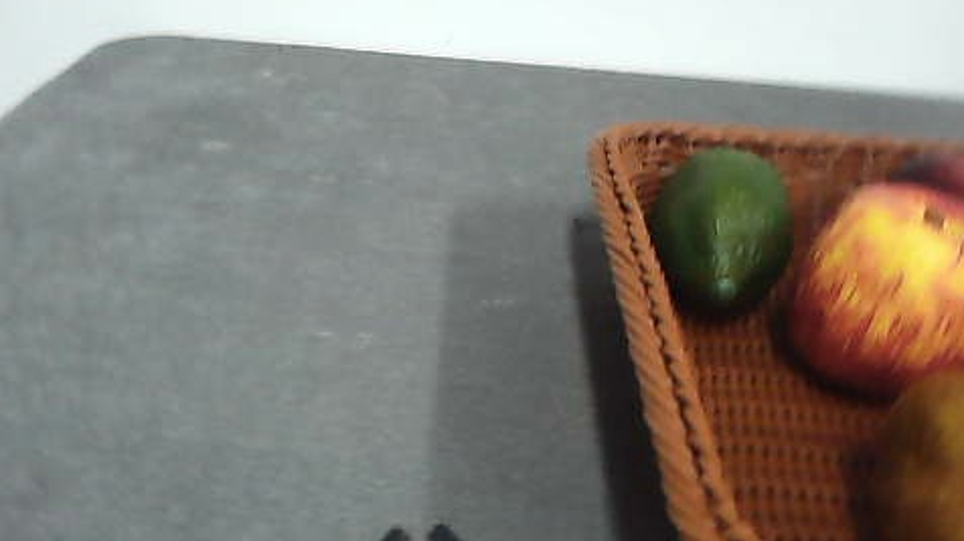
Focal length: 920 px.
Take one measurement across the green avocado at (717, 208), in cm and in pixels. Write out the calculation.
Real span ≈ 7.2 cm
Opposite edges: (698, 150), (751, 308)
Span in the image = √((751 − 698)² + (308 − 150)²) = 167 px
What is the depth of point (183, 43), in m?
0.70
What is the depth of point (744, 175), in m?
0.37
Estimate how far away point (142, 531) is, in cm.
27.7
